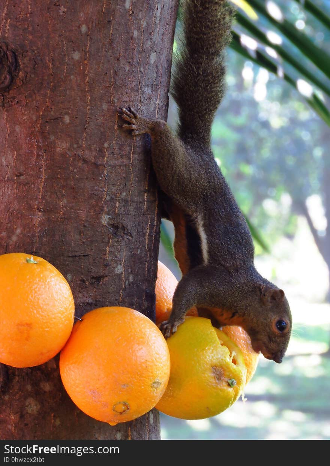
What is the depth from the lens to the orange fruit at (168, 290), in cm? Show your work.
Edge pixels: (159, 261), (159, 326)
Physical size parallel to the image plane ≈ 5.1 cm
Apparent size = 326 − 261 = 65 px
Focal length ≈ 2540 px
Distance = focal length × physical size / apparent size = 2540 × 5.1 / 65 = 199.3 cm
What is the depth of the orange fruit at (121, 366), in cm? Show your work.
Edge pixels: (114, 306), (114, 425)
Physical size parallel to the image plane ≈ 8.5 cm
Apparent size = 425 − 306 = 119 px
Distance = focal length × physical size / apparent size = 2540 × 8.5 / 119 = 181.4 cm
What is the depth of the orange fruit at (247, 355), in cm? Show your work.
Edge pixels: (223, 326), (249, 381)
Physical size parallel to the image plane ≈ 4.7 cm
Apparent size = √((249 − 223)² + (381 − 326)²) = 61 px
Distance = focal length × physical size / apparent size = 2540 × 4.7 / 61 = 195.7 cm
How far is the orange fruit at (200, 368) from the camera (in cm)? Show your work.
Edge pixels: (199, 317), (199, 420)
Physical size parallel to the image plane ≈ 7.5 cm
Apparent size = 420 − 317 = 103 px
Distance = focal length × physical size / apparent size = 2540 × 7.5 / 103 = 185.0 cm
